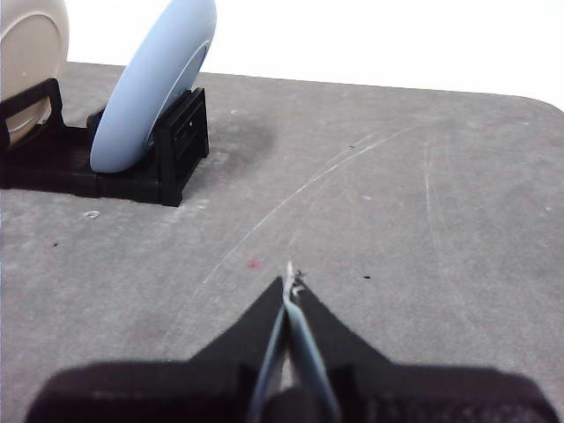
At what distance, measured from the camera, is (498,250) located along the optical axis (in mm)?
345

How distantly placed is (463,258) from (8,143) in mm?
427

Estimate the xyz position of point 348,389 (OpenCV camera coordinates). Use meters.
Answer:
(0.009, 0.028, 0.061)

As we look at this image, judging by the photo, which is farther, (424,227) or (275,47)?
(275,47)

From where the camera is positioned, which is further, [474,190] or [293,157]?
[293,157]

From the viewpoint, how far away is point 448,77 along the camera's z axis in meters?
0.723

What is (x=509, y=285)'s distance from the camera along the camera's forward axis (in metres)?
0.309

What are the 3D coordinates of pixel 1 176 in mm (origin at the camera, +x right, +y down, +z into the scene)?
(-270, -31, 374)

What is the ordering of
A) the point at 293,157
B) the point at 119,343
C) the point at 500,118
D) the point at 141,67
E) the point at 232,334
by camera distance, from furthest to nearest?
the point at 500,118 → the point at 293,157 → the point at 141,67 → the point at 119,343 → the point at 232,334

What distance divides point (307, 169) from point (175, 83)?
182mm

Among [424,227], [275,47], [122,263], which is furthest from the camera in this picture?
[275,47]

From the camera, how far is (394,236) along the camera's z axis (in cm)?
35.5

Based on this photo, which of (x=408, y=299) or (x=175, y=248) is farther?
(x=175, y=248)

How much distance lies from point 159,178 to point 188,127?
0.199ft

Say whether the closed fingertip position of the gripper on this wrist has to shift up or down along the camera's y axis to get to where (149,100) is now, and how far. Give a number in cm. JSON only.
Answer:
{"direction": "up", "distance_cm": 10.8}

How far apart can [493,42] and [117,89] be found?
2.147 ft

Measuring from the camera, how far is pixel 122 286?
285 millimetres

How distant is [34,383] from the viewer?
8.66 inches

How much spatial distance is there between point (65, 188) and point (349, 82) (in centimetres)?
53.1

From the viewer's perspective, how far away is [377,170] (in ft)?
1.505

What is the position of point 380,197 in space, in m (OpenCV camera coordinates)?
(0.094, -0.013, 0.408)

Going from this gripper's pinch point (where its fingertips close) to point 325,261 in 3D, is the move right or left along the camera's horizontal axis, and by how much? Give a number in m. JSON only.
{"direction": "right", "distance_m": 0.030}

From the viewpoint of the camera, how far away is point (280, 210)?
37.9 cm

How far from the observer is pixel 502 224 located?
1.248ft

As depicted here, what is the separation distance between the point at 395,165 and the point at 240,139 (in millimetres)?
196

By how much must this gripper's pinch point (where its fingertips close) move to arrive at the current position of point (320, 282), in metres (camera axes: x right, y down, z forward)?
(0.024, 0.029, 0.168)

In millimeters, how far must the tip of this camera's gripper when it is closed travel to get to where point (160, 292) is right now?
178
